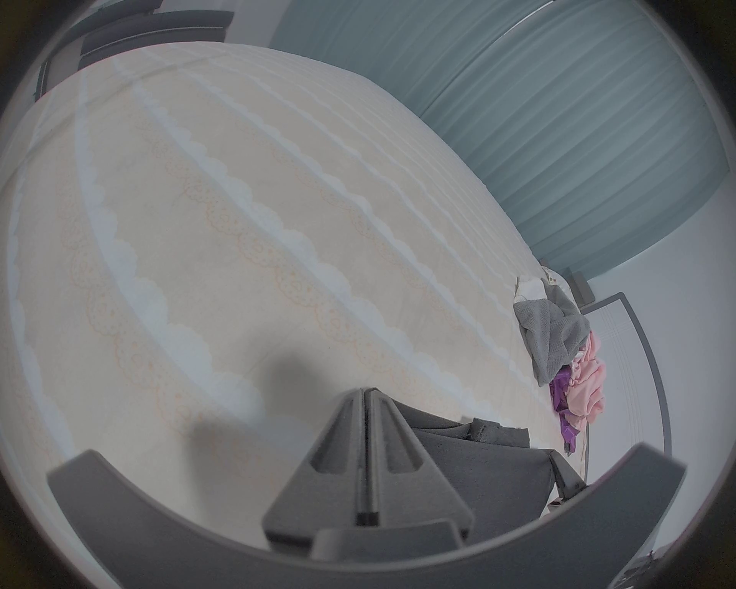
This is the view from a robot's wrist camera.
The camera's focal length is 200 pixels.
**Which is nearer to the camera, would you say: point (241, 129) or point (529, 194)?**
point (241, 129)

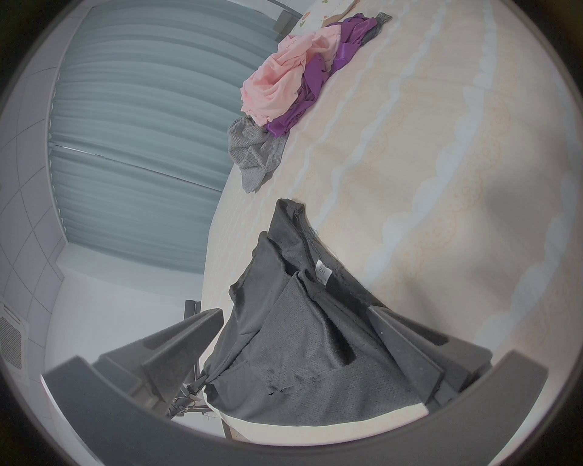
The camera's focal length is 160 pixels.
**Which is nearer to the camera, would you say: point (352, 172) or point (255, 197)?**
point (352, 172)

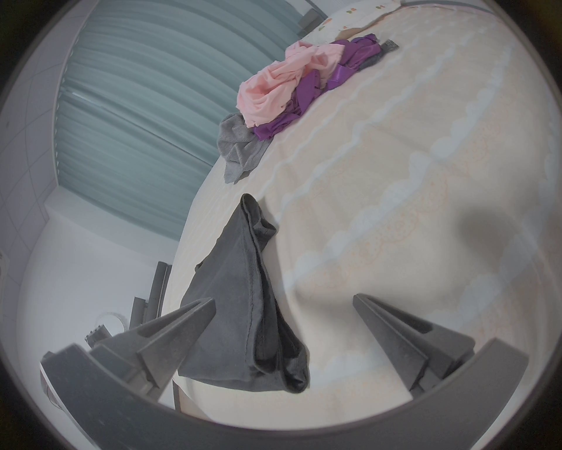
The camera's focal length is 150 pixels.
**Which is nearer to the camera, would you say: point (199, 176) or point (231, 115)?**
point (231, 115)

